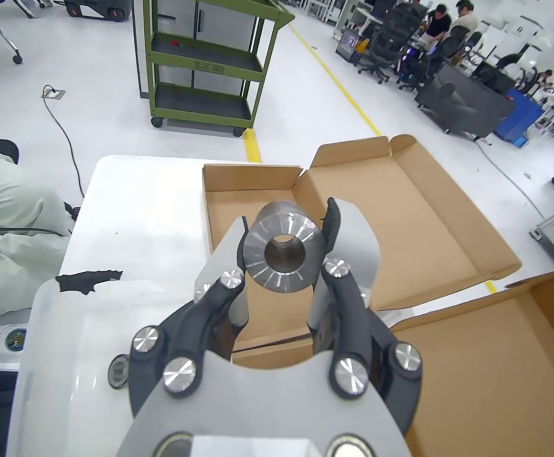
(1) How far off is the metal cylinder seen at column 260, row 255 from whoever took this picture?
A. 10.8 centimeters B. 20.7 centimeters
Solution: A
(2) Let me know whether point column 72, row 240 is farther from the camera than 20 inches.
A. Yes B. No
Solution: B
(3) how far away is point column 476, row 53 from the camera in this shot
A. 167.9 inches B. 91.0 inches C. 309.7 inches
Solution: B
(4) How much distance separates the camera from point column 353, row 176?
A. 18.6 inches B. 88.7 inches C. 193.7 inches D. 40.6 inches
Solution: A
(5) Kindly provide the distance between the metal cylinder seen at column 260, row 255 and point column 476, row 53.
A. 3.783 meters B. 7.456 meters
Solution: A
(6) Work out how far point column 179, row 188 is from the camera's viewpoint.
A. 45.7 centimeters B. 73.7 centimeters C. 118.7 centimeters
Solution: A
